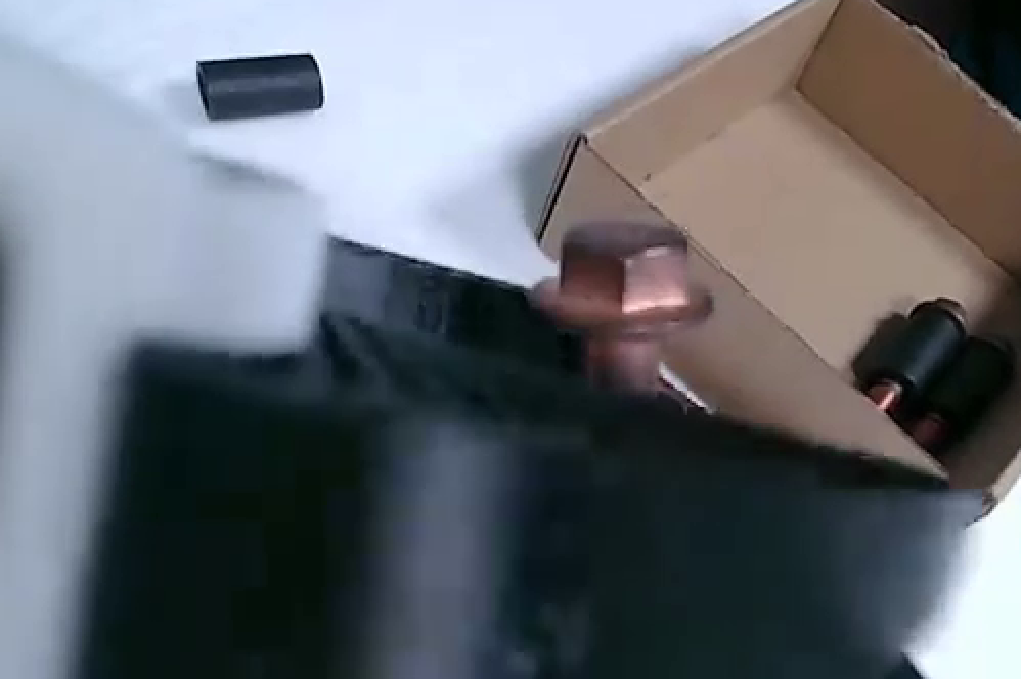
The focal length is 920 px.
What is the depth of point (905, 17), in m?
1.131
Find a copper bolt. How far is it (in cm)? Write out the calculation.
Pixel: (625, 291)
Edge pixels: (585, 351), (668, 227)
Apparent span = √((668 - 585)² + (351 - 227)²) = 149 px
Actual span ≈ 2.1 cm
Depth = focal length · actual span / apparent span = 920 · 2.1 / 149 = 13.0 cm
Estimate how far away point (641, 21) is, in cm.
38.4
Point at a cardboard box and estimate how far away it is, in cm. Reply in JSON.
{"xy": [841, 178], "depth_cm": 36.8}
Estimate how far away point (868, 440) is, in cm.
25.4
